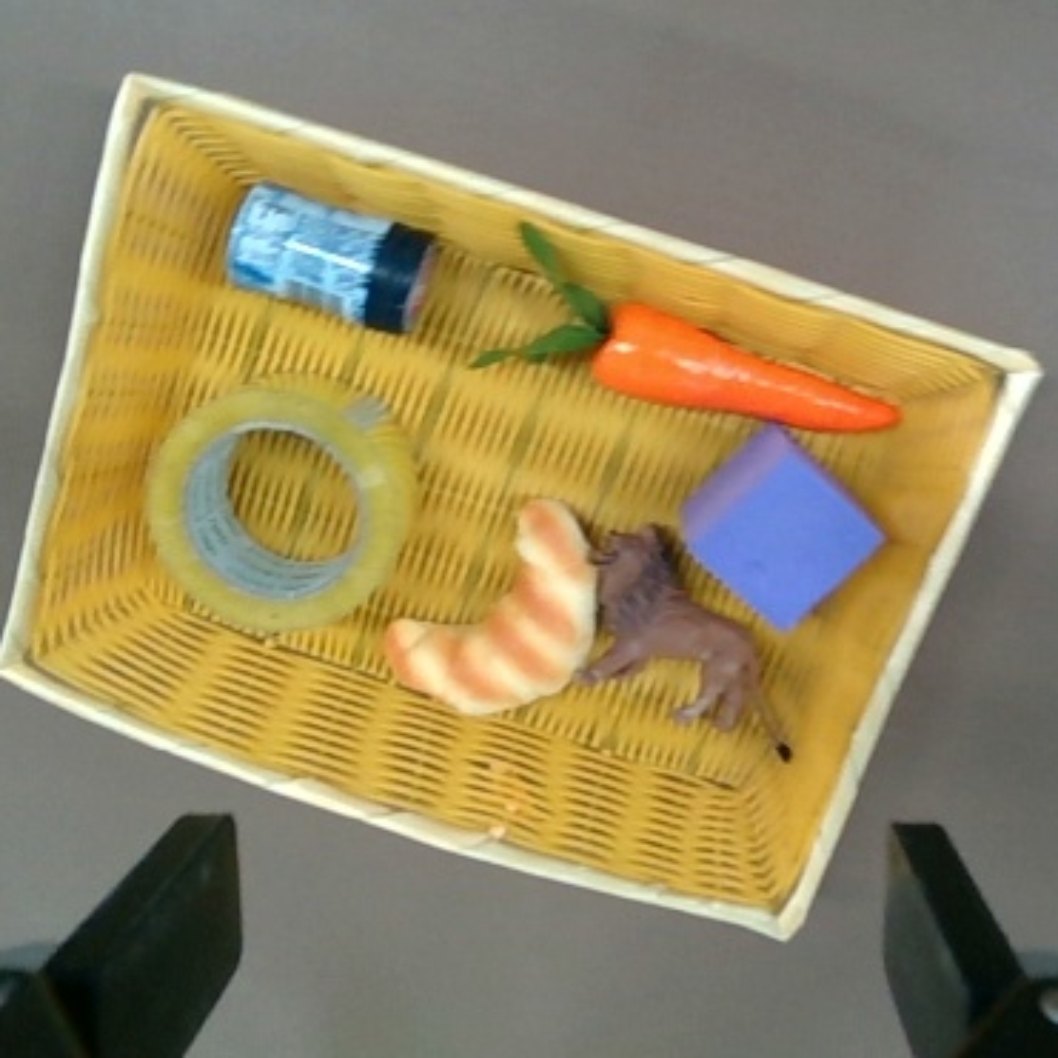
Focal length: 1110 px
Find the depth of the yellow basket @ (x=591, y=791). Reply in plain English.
It's about 0.544 m away.
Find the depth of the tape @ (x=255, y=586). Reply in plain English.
It's about 0.505 m away.
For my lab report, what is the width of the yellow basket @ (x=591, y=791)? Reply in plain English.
roughly 0.388 m
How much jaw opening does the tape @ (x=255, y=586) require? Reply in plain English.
Around 0.118 m across.
